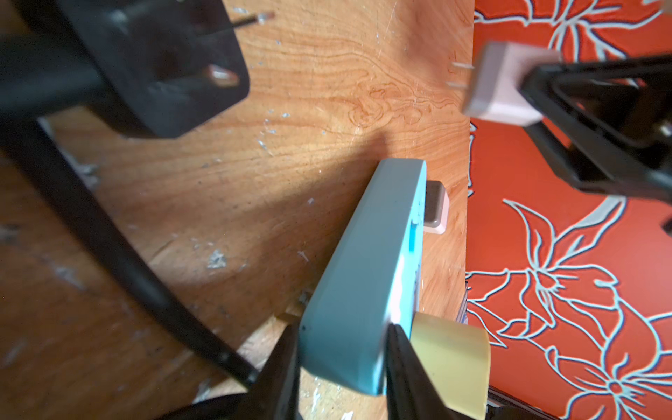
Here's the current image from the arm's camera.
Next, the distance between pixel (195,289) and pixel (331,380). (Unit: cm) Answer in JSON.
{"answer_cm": 5.3}
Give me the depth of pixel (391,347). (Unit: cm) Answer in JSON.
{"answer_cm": 7.5}
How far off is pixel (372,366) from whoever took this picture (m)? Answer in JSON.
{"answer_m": 0.075}
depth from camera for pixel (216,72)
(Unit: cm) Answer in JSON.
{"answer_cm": 6.7}
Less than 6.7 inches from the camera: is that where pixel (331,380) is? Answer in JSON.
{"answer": true}
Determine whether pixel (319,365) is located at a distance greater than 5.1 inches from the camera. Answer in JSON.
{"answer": false}
